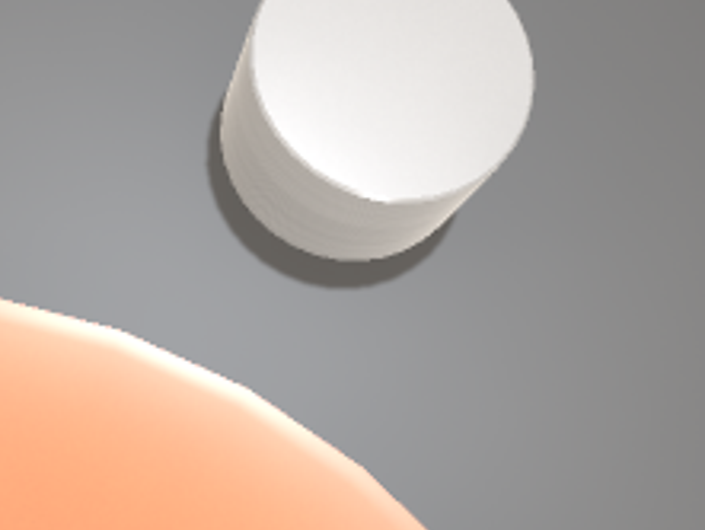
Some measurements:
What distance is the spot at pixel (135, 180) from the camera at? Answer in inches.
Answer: 8.1 inches
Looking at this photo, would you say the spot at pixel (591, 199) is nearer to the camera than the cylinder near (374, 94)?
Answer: no
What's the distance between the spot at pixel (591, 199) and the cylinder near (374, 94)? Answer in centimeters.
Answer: 5.3 centimeters
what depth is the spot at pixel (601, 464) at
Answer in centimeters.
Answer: 21.0 centimeters
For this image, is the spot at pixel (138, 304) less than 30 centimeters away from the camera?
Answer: yes
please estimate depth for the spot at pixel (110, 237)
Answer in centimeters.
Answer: 20.2 centimeters
